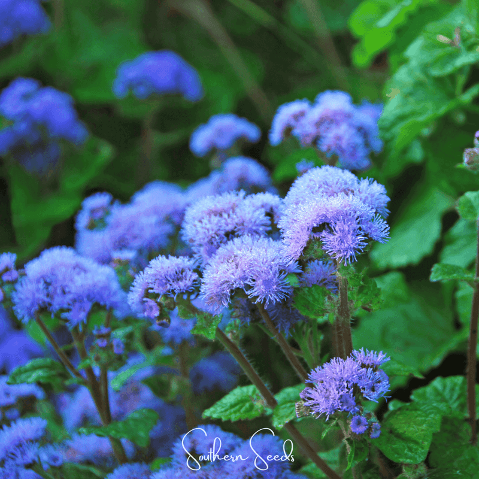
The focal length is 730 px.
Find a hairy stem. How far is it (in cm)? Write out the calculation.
Position in the image: (99, 397)
Endpoints: (73, 328), (123, 463)
Span in pixels = √((123 - 73)² + (463 - 328)²) = 144 px
True span ≈ 6.1 cm
Distance from the camera = focal length × true span / span in pixels = 730 × 6.1 / 144 = 30.9 cm
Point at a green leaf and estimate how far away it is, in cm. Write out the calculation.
Position in the image: (414, 230)
Endpoints: (384, 267), (443, 193)
Span in pixels = √((443 - 384)² + (267 - 193)²) = 95 px
True span ≈ 5.5 cm
Distance from the camera = focal length × true span / span in pixels = 730 × 5.5 / 95 = 42.3 cm
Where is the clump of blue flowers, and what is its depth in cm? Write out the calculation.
Position in the image: (66, 287)
Endpoints: (15, 289), (120, 287)
Span in pixels = √((120 - 15)² + (289 - 287)²) = 105 px
True span ≈ 4.3 cm
Distance from the camera = focal length × true span / span in pixels = 730 × 4.3 / 105 = 29.9 cm
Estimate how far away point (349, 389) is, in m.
0.243
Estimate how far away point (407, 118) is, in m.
0.373
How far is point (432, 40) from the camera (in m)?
0.369
